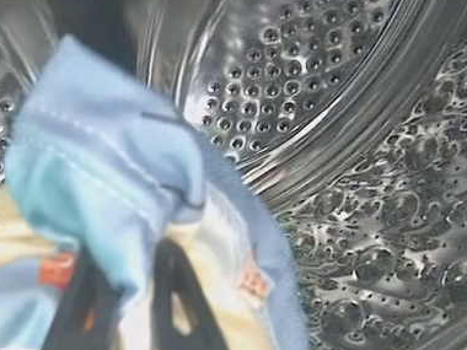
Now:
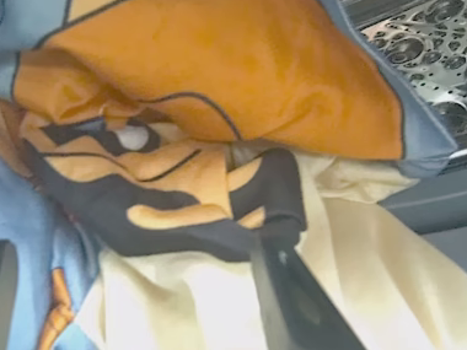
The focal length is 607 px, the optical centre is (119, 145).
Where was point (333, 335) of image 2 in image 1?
on the gripper
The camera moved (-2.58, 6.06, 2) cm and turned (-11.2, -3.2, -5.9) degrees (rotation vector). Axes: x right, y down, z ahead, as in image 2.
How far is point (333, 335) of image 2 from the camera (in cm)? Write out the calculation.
Match in image 1: it moves with the camera, so can't triangulate
Estimated depth ≈ 8.0 cm
